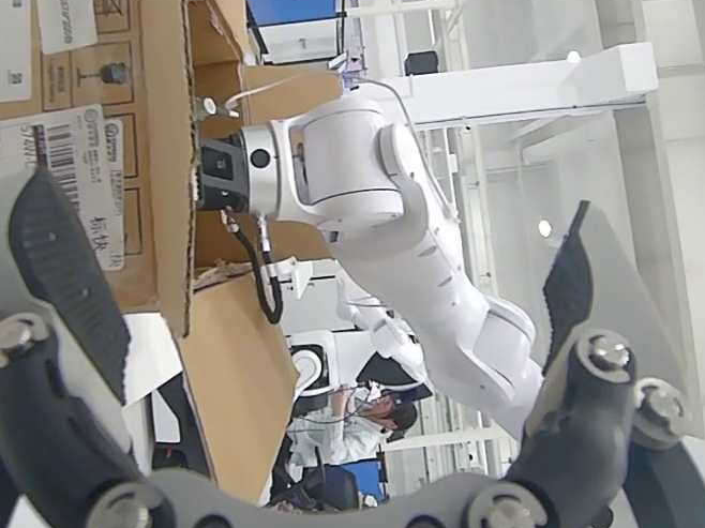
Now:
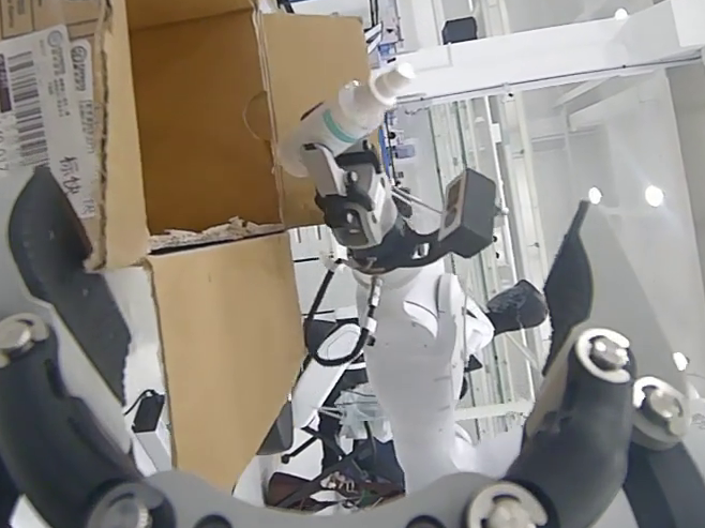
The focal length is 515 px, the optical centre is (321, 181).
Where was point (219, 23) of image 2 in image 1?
[206, 72]
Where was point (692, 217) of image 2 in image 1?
[634, 252]
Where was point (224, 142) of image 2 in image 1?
hidden
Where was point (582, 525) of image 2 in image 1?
on the gripper
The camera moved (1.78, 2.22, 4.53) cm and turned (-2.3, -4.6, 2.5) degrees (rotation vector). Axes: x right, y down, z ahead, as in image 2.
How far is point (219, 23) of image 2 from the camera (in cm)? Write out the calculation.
Match in image 1: (206, 72)
Lens distortion: small
Corrected for the turn = (206, 72) rotated by (2.3, 4.6, -2.5) degrees = (243, 56)
Disparity in y = 56 - 23 = 33 px
Pixels from centre = 56 - 181 = -125 px
Depth = (focal length * move down - pixels from centre * move ahead) / disparity = (515 * 2.22 - (-125) * 4.53) / 33 = (1143.3 - (-566.25)) / 33 = 1709.55 / 33 = 51.8 cm
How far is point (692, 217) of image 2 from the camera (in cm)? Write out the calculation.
Match in image 1: (634, 252)
Lens distortion: too large to triangulate
Estimated depth ~ 477.2 cm
